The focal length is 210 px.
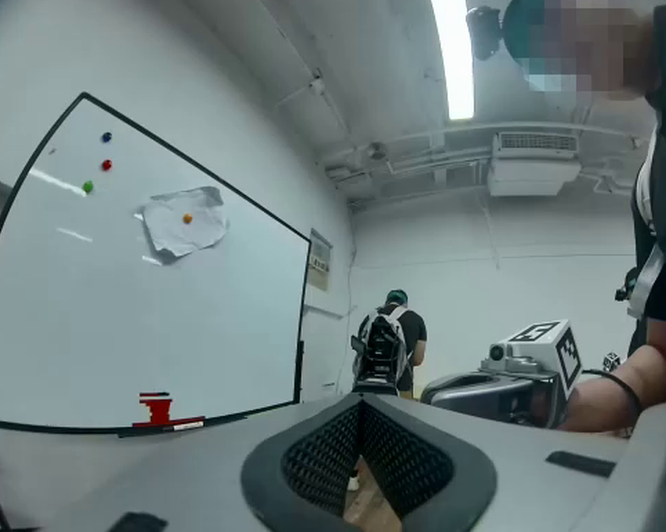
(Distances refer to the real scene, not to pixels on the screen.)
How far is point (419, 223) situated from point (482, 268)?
0.99m

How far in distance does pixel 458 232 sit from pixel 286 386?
8.068ft

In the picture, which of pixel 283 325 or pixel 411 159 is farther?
pixel 411 159

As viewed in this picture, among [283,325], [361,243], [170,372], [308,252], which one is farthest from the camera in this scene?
[361,243]

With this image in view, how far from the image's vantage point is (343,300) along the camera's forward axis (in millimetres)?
2528

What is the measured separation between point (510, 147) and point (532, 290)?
1548 mm

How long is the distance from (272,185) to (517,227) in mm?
2719

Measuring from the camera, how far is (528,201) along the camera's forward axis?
1.98 metres

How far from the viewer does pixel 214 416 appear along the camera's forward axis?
62.4 cm

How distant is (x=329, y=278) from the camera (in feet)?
7.61

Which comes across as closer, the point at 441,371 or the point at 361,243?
the point at 441,371

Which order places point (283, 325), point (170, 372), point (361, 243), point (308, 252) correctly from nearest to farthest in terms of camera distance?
point (170, 372) < point (283, 325) < point (308, 252) < point (361, 243)

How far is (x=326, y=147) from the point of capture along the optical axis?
221.8 centimetres

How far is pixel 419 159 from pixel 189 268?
97.00 inches

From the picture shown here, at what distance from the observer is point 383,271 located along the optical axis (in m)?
2.59

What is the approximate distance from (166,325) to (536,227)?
3298mm

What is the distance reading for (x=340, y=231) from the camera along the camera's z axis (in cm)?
267.1

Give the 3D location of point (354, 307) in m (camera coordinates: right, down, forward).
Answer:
(0.266, 0.522, 2.579)

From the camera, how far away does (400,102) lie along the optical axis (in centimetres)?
165.2

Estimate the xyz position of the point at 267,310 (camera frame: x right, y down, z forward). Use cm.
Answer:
(-30.6, 20.0, 94.1)

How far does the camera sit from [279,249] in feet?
3.46

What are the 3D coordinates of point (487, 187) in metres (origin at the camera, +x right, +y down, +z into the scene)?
(1.970, -1.093, 2.255)

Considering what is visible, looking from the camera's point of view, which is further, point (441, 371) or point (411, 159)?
point (411, 159)
